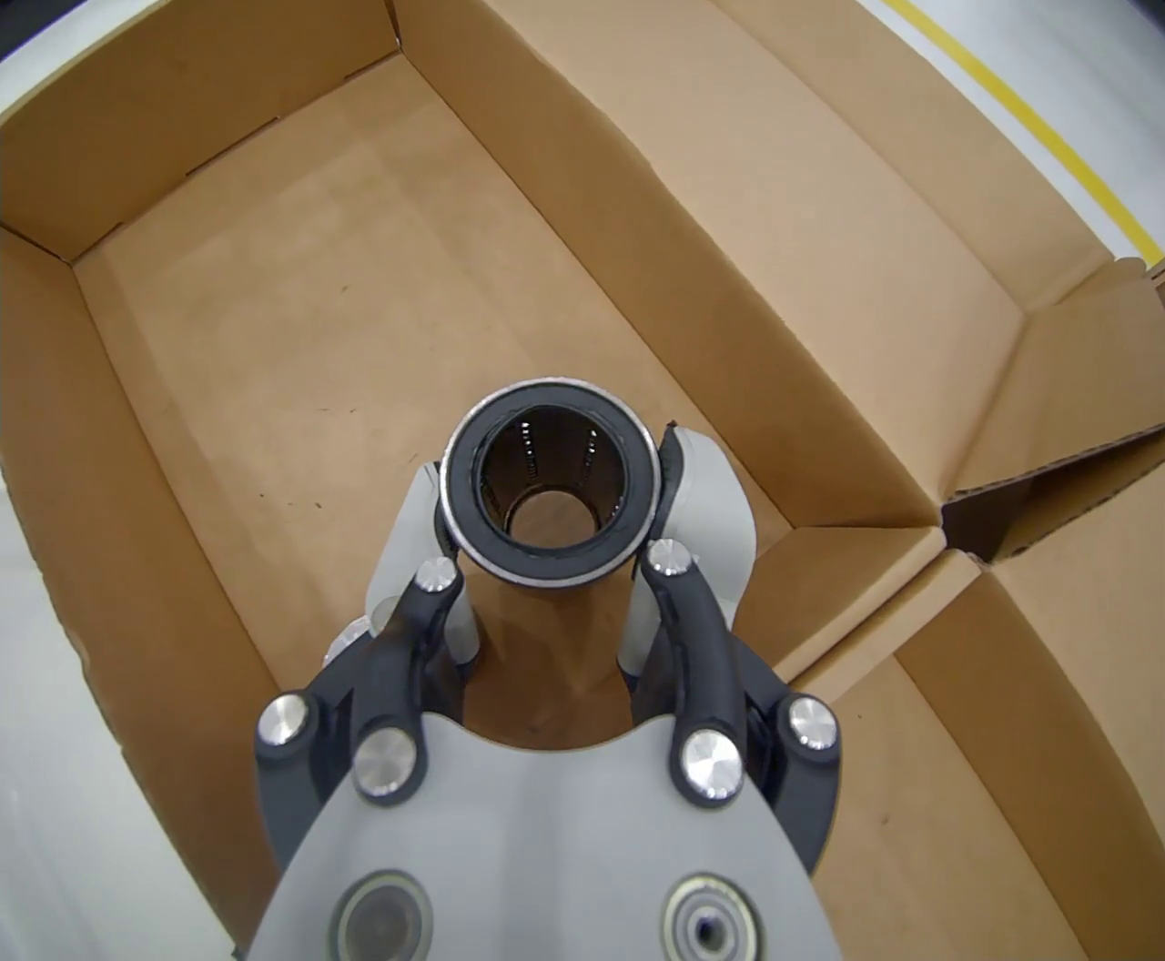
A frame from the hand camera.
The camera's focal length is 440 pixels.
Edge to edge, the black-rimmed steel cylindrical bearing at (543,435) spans 5.2 cm.
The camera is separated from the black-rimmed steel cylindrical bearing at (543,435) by 12.2 cm.
